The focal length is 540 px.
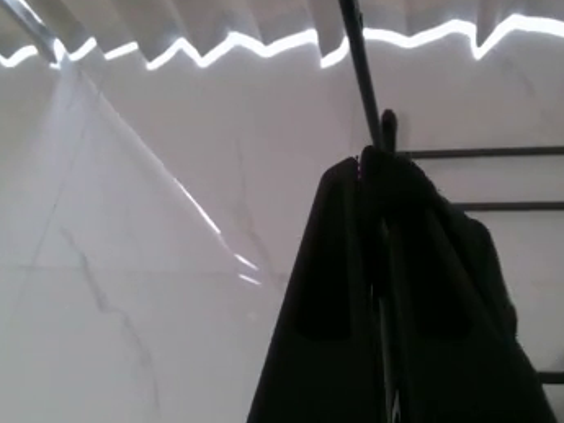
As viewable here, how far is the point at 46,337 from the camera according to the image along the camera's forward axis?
1245mm

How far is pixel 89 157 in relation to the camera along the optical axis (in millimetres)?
1466

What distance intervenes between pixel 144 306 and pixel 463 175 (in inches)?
30.47

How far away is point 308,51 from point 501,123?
55.3 centimetres

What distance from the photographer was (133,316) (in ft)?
3.987

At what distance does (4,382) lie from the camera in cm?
121.6

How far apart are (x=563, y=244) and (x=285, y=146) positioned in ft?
2.203

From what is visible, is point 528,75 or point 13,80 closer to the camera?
point 528,75

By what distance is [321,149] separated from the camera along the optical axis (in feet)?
4.283

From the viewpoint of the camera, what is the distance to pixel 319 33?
139.2 centimetres

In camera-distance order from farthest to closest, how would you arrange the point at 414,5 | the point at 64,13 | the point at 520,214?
the point at 64,13 > the point at 414,5 > the point at 520,214

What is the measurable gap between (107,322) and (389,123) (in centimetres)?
79.4

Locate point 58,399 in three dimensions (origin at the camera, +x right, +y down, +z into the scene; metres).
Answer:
(-0.468, 0.394, 1.165)

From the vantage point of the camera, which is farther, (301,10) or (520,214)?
(301,10)

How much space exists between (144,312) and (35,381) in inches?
10.60

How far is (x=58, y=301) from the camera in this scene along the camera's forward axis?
1281 mm

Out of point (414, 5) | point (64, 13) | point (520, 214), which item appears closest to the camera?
point (520, 214)

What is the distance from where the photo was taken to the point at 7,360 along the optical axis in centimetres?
124.3

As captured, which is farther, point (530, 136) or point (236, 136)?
point (236, 136)

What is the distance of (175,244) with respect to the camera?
1.279 m

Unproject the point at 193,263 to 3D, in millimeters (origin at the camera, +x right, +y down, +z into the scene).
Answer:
(-200, 119, 1245)

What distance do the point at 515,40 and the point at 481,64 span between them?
0.117 meters

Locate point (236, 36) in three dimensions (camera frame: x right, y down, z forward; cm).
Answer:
(-13.1, -50.2, 152.1)
